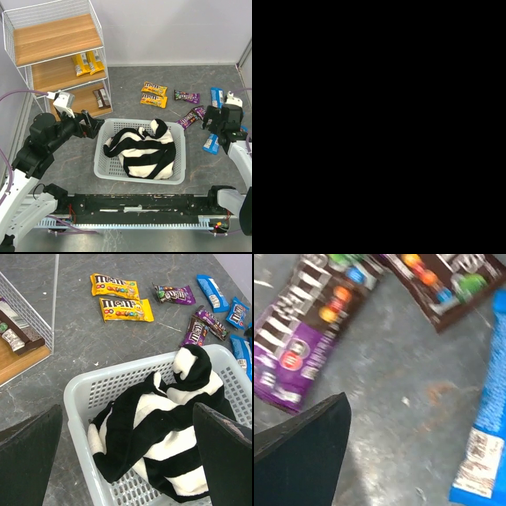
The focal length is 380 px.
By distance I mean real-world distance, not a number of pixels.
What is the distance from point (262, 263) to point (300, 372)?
8.4cm

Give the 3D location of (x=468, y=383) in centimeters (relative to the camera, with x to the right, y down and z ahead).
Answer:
(5.7, 0.2, 23.9)

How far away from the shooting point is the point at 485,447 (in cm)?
21.8

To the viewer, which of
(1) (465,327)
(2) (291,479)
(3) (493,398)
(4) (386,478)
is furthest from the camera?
(4) (386,478)

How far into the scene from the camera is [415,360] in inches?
9.78

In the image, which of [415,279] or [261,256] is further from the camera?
[261,256]

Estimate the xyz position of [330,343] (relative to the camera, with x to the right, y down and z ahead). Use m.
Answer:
(-0.030, -0.023, 0.252)

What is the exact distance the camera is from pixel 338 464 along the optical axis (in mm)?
141

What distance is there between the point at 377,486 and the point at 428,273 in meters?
0.141

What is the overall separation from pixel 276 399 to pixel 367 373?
0.194 feet

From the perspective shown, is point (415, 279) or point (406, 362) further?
point (406, 362)

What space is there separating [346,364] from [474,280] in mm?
101

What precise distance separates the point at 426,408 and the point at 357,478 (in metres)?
0.066

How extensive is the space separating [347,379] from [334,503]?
0.084 meters

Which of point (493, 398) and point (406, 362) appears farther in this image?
point (406, 362)

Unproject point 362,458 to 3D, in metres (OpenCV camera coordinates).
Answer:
(-0.010, 0.051, 0.262)

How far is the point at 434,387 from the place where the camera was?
9.68 inches

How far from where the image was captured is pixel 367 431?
26.0 cm

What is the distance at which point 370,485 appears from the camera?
0.858 feet

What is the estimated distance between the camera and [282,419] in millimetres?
277

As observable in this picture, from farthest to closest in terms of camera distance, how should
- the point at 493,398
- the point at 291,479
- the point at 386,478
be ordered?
the point at 386,478 > the point at 493,398 > the point at 291,479

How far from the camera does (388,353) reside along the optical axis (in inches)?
9.97

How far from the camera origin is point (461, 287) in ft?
0.733
